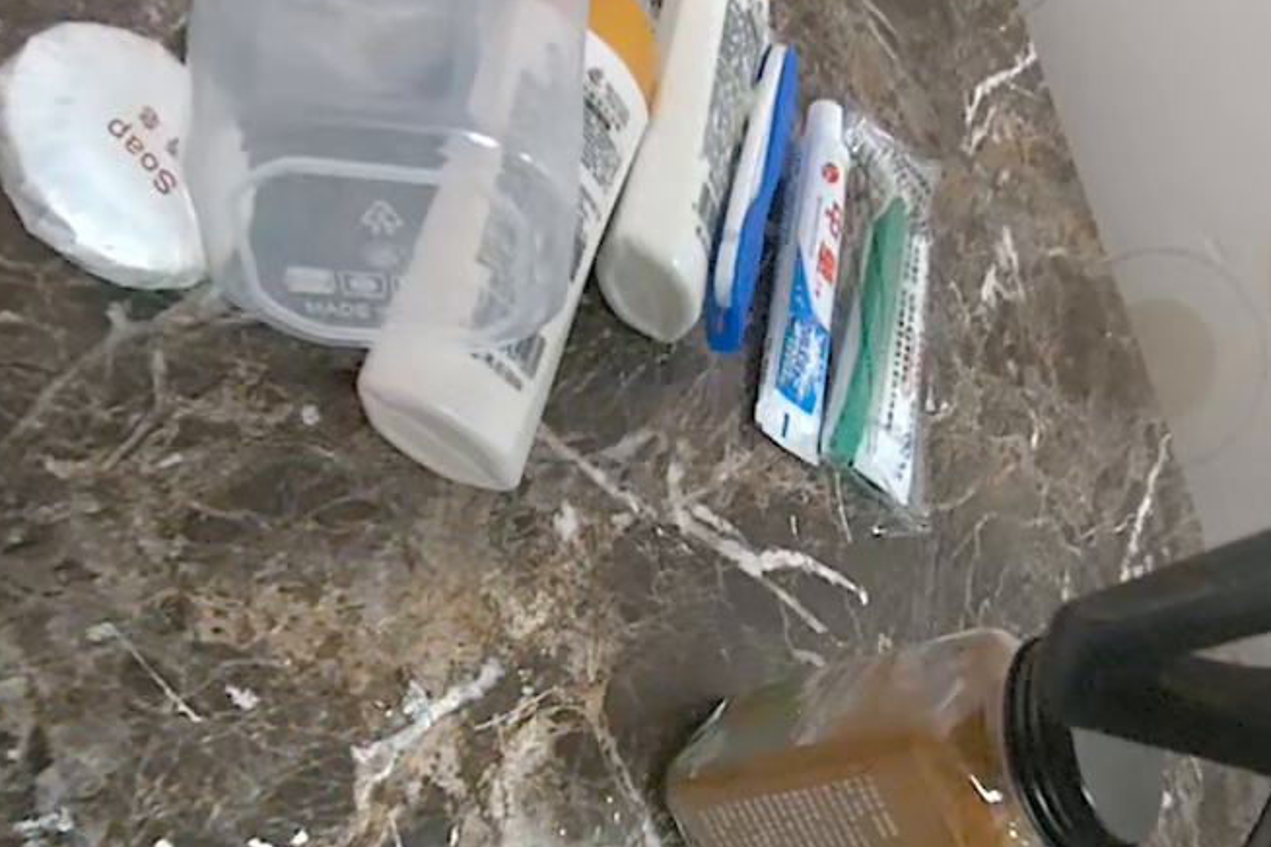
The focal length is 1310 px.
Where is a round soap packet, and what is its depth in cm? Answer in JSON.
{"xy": [94, 88], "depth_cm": 23.4}
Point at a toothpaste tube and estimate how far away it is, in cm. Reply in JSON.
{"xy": [807, 315], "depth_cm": 38.2}
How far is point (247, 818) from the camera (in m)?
0.238
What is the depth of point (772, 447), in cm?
37.7
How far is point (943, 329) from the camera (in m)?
0.462
